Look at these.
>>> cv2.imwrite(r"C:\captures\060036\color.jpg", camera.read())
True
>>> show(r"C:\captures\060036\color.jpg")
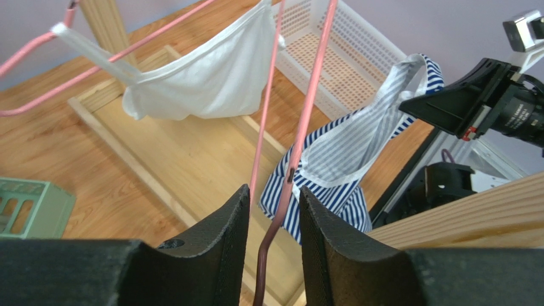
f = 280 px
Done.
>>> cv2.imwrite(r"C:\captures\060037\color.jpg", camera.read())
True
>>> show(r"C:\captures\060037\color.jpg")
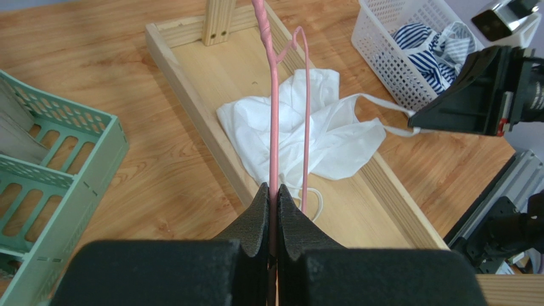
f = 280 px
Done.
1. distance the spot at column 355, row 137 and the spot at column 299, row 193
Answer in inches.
Approximately 5 inches.
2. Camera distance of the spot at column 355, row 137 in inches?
Approximately 19 inches.
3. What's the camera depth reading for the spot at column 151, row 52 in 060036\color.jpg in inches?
Approximately 26 inches.
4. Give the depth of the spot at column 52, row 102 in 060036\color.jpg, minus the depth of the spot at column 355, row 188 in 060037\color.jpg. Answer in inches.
3 inches.
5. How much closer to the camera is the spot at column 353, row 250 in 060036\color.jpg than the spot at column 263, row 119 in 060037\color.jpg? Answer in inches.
15 inches.
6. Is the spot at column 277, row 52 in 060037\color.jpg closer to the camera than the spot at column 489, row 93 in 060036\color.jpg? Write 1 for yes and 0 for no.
0
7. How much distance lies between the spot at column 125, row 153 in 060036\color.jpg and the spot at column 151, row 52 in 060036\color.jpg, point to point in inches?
Approximately 12 inches.
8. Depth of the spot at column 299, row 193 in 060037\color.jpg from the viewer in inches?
Approximately 18 inches.
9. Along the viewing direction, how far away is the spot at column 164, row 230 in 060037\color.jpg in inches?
Approximately 15 inches.
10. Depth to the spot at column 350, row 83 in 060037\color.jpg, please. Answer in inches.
Approximately 23 inches.
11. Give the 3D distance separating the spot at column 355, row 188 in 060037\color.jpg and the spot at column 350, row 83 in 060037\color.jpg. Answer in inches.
Approximately 9 inches.
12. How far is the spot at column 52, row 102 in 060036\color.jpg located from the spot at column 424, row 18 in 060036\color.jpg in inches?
Approximately 34 inches.
